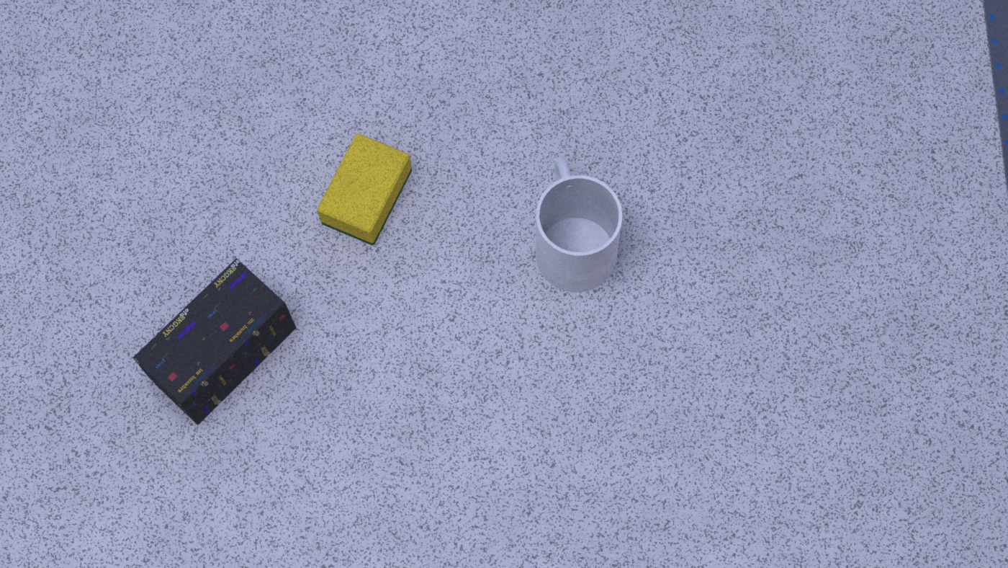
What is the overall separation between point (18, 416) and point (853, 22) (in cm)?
90.1

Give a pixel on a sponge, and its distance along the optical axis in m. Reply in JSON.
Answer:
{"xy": [364, 189], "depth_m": 1.526}

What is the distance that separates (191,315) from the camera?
144.6 centimetres

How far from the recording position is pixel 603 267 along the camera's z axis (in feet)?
4.88

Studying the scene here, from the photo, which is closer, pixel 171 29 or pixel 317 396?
pixel 317 396

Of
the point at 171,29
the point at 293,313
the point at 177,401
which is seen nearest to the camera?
the point at 177,401

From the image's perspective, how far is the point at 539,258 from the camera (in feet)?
4.94

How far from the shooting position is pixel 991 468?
4.810ft

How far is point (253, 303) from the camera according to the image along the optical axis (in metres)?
1.45

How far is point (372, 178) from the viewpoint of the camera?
1.53m

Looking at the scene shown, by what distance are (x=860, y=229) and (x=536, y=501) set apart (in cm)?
40.9

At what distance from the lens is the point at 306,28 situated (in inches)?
64.02

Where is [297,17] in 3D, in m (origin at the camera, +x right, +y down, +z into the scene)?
(-0.209, -0.270, 1.630)

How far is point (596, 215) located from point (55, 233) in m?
0.52

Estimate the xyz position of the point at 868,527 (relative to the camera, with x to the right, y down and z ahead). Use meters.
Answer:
(0.329, 0.220, 1.450)

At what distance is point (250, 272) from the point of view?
145.9cm

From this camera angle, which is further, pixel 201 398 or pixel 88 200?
pixel 88 200

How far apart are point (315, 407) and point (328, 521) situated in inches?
4.25
